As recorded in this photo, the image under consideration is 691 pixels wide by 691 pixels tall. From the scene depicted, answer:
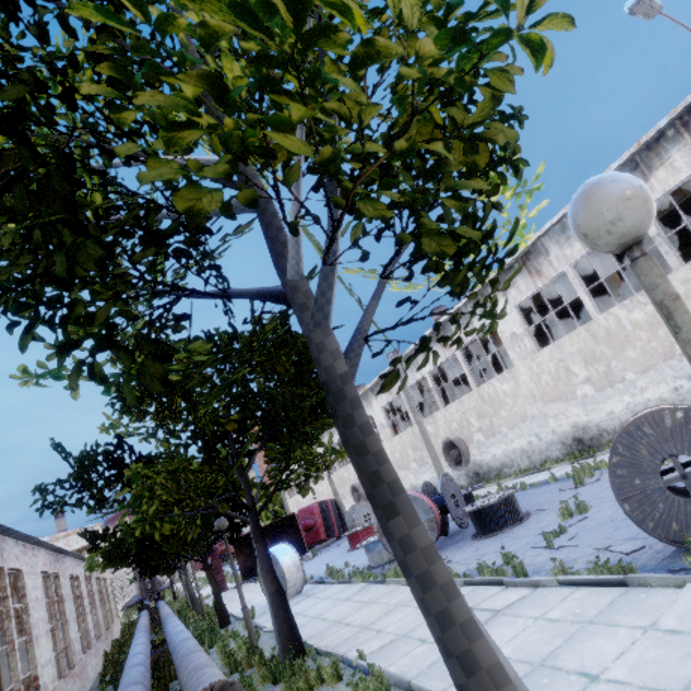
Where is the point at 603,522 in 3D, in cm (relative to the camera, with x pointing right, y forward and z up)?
(589, 1074, -398)

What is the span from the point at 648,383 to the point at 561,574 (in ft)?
45.0

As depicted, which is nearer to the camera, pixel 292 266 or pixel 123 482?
pixel 292 266

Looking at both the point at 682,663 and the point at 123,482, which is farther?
the point at 123,482

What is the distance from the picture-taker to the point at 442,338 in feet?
13.7

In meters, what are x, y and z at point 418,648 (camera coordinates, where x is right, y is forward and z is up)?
(1.29, 8.51, -5.13)

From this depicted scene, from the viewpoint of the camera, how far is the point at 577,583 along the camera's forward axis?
7832 millimetres

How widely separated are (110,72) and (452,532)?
61.9ft

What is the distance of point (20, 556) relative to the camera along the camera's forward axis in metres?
13.8

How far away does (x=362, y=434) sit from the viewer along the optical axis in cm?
303

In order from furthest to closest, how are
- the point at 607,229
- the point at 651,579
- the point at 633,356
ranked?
1. the point at 633,356
2. the point at 651,579
3. the point at 607,229

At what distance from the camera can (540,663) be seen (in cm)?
609

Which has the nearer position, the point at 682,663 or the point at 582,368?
the point at 682,663

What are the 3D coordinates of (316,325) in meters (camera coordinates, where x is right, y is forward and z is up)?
(-0.18, 3.25, 0.15)

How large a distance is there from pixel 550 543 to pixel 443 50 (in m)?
11.2

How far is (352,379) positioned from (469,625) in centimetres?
153

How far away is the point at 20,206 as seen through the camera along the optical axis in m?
2.96

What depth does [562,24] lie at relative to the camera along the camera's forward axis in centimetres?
160

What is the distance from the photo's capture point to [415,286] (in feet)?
17.5

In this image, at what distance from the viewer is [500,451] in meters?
27.8

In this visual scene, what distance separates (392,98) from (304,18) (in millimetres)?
460

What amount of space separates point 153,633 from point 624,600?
30.8m

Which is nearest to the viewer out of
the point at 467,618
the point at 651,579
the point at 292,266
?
the point at 467,618
